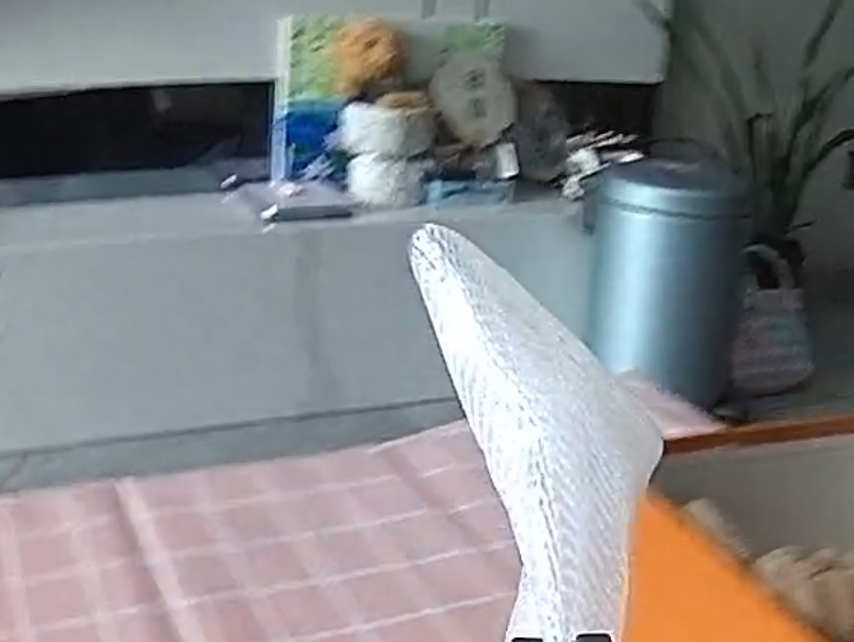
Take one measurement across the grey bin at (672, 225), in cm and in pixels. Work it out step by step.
True span ~ 22.8 cm
Edges: (593, 273), (740, 289)
Span in the image = sqrt((740 - 593)**2 + (289 - 273)**2) = 148 px
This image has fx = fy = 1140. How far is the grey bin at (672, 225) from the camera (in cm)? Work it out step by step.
Depth = focal length * true span / span in the image = 1140 * 22.8 / 148 = 175.6 cm
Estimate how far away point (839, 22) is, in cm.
226.6
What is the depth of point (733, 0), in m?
2.122
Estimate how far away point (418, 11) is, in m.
1.821
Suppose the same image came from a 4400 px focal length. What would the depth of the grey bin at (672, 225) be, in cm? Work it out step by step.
Depth = focal length * true span / span in the image = 4400 * 22.8 / 148 = 677.8 cm
